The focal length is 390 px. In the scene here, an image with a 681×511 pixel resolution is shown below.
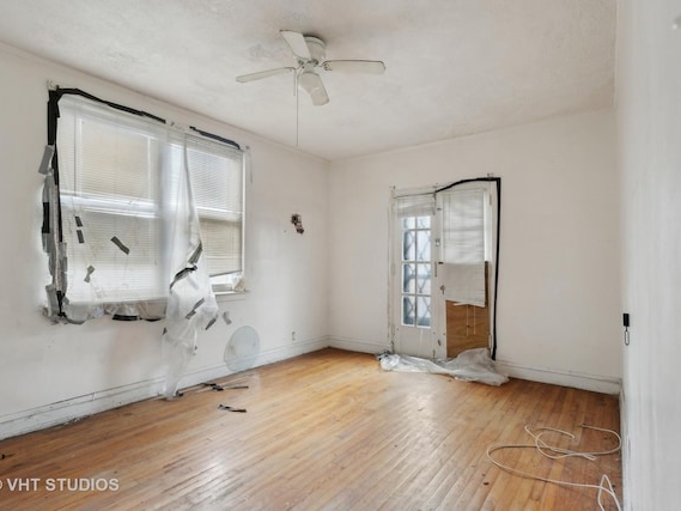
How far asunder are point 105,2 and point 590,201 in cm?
440

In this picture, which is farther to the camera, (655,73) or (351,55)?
(351,55)

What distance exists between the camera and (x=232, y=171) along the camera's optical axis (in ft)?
14.5

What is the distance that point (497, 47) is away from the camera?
283 cm

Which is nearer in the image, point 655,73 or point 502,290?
point 655,73

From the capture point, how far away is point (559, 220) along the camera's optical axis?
418cm

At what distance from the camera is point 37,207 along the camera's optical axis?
2923 mm

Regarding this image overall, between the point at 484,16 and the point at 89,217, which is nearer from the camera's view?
the point at 484,16

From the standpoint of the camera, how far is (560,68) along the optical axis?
3.14 metres

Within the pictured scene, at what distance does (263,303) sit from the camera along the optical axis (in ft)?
15.8

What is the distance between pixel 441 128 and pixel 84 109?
3.55 m

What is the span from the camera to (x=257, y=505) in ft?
6.79

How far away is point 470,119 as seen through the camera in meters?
4.22

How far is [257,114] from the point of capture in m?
4.07

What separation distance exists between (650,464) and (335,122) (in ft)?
12.9

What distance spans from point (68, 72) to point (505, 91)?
373 centimetres

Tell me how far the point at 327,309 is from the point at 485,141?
10.3 ft

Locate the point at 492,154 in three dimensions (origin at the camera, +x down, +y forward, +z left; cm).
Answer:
(-118, 460, -178)

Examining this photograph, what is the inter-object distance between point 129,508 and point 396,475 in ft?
4.90

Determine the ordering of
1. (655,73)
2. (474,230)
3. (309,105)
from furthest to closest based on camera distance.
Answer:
(474,230) > (309,105) > (655,73)

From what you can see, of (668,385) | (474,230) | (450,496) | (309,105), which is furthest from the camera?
(474,230)

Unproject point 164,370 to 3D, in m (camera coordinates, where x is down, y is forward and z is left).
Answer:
(1.11, 3.72, 1.70)

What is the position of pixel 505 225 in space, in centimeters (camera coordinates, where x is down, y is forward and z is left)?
(-34, 449, -188)
